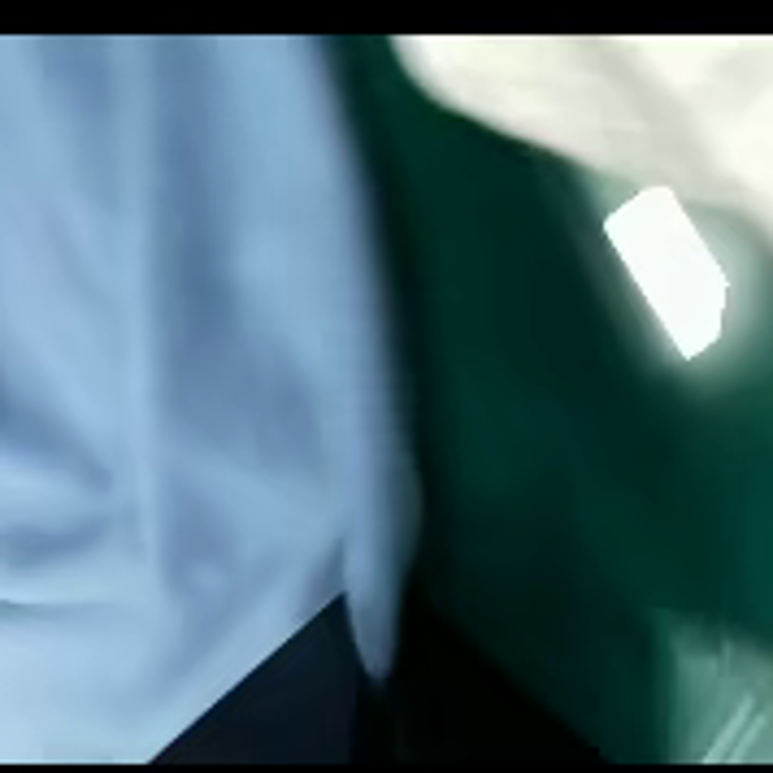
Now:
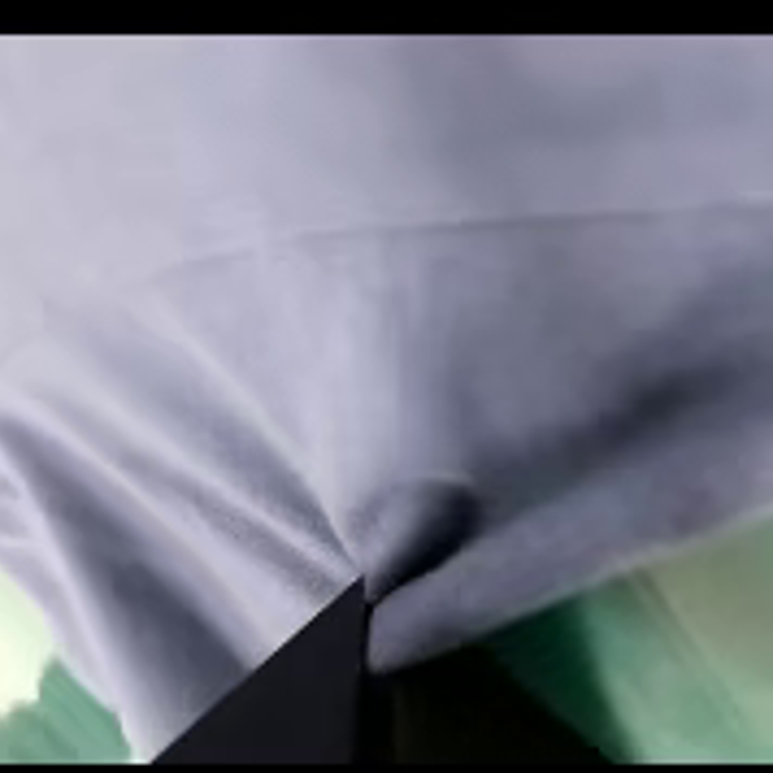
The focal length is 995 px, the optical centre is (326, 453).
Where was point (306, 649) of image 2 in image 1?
on the gripper
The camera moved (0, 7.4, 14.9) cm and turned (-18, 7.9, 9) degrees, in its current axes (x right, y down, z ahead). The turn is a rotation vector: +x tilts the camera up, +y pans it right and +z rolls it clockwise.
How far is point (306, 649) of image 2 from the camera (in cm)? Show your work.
Same point in image 1: it moves with the camera, so can't triangulate
Depth by eye ≈ 13.5 cm
